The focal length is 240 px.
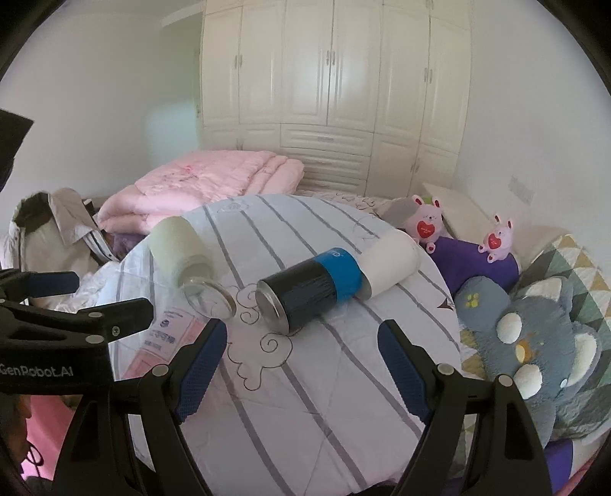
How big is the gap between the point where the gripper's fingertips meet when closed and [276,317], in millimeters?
101

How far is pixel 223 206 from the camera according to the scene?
0.482 m

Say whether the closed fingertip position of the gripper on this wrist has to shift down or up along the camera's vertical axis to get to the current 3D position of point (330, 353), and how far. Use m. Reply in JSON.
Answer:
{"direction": "down", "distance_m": 0.058}

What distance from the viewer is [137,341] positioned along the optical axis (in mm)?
215

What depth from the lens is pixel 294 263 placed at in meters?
0.345

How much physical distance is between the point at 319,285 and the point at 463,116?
6.859ft

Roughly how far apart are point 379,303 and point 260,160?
1.297 meters

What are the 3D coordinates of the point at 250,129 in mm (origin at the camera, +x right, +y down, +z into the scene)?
(-451, -1169, 1821)

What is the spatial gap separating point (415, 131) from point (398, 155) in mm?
263

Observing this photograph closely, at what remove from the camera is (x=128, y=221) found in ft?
3.058

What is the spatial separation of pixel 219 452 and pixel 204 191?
3.330 ft

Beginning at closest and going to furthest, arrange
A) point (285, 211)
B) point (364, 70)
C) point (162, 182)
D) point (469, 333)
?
point (285, 211) → point (469, 333) → point (162, 182) → point (364, 70)

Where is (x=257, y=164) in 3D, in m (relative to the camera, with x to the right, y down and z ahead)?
(-0.260, -0.573, 1.290)

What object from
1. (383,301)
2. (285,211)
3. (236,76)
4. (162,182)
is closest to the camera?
(383,301)

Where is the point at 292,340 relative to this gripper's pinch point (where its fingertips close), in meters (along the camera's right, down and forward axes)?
(-0.011, 0.047, 0.115)

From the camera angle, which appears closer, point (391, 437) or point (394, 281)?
point (391, 437)

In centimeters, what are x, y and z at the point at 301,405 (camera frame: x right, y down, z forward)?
(0.0, 13.0, 18.5)

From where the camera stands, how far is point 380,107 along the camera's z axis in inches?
58.85

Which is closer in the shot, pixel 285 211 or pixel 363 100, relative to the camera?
pixel 285 211

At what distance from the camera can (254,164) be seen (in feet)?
4.186

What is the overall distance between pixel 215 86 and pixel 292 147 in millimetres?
960

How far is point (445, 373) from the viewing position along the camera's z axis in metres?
0.068

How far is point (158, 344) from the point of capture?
15.6 cm

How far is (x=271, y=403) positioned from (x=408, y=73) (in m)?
2.096

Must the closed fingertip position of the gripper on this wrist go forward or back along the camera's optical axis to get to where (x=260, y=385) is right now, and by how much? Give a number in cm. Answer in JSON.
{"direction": "forward", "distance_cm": 7.0}

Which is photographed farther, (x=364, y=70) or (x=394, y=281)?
(x=364, y=70)

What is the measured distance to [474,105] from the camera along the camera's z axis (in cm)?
113.5
